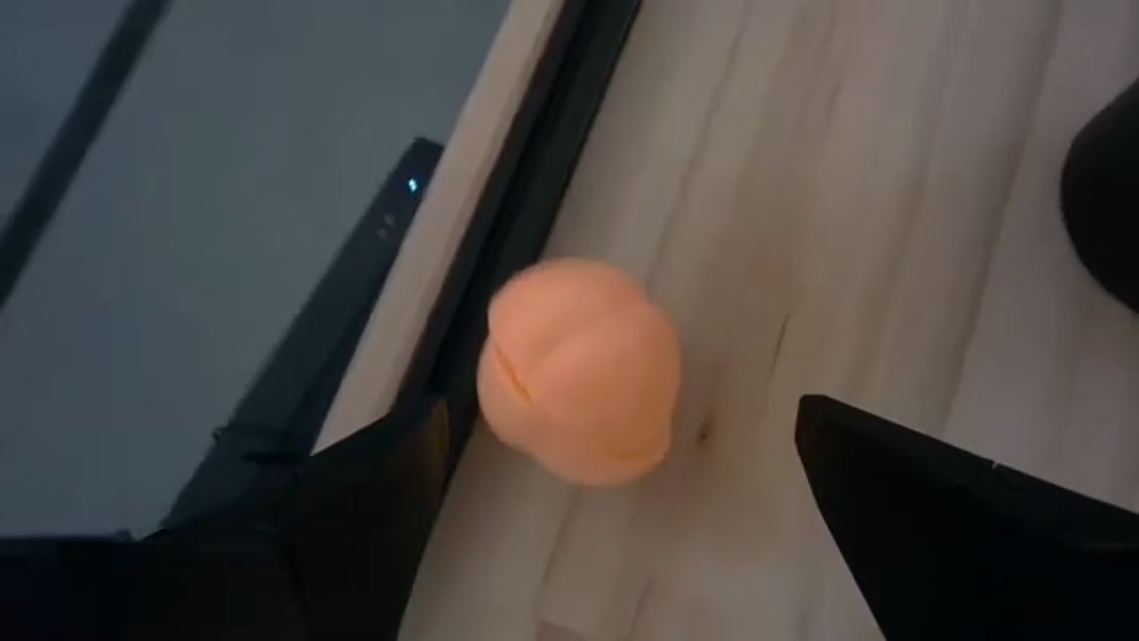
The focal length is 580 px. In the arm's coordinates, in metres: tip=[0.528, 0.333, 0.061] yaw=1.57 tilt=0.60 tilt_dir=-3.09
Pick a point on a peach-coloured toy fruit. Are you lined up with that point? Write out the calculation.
Peach-coloured toy fruit: pixel (579, 364)
Where the gripper would land if lowered vertically: (622, 433)
Offset right in the picture ≈ -0.010 m
Offset up in the picture ≈ 0.015 m
Picture right, in the arm's axes = (cos(yaw), sin(yaw)) = (cos(1.57), sin(1.57)) = (0.001, 1.000)
Picture up, in the arm's axes = (-sin(yaw), cos(yaw)) = (-1.000, 0.001)
Move = offset right · picture right + offset up · picture up = -0.010 · (0.001, 1.000) + 0.015 · (-1.000, 0.001) = (-0.015, -0.010) m
Goal = tip + move = (0.528, 0.333) + (-0.015, -0.010) = (0.513, 0.323) m
Distance to move = √((-0.015)² + (-0.010)²) = 0.018 m
Lined up (within 0.02 m)? 0.018 < 0.02, so yes
